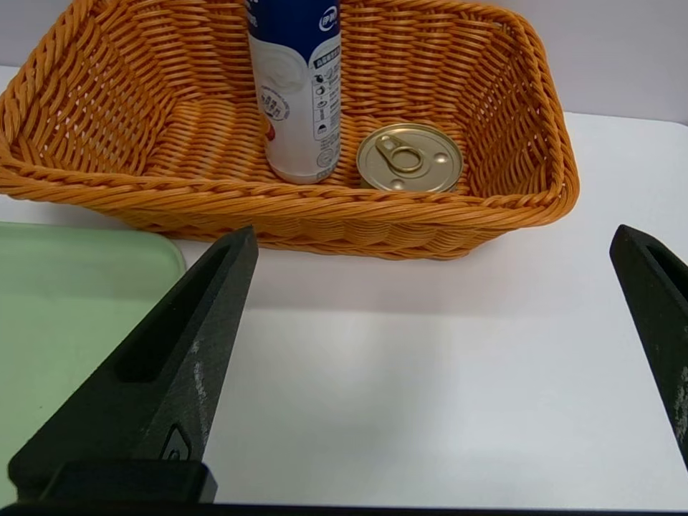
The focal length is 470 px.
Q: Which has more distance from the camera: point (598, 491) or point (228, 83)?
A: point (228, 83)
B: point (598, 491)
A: A
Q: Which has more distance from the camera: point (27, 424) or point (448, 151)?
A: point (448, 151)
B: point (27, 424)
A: A
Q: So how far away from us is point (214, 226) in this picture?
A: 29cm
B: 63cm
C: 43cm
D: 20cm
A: A
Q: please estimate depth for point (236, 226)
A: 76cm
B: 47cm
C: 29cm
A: C
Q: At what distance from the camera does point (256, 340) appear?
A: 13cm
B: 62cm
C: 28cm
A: C
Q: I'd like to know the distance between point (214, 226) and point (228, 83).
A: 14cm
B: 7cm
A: A
